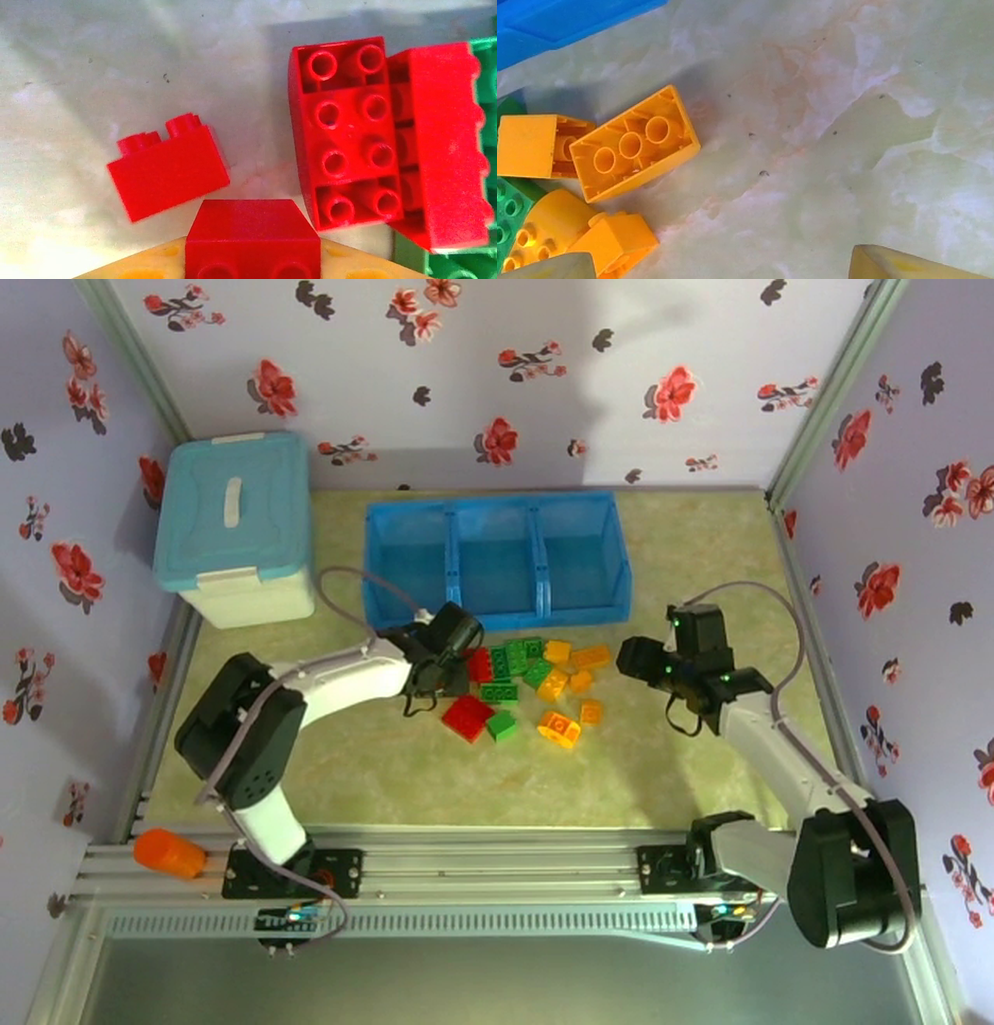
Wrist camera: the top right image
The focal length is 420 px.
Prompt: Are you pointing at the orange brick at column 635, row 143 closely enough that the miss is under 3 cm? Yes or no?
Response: No.

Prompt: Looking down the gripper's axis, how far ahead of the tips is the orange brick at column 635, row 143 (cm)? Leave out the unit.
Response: 10.7

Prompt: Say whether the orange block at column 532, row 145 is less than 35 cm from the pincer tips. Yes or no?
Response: Yes.

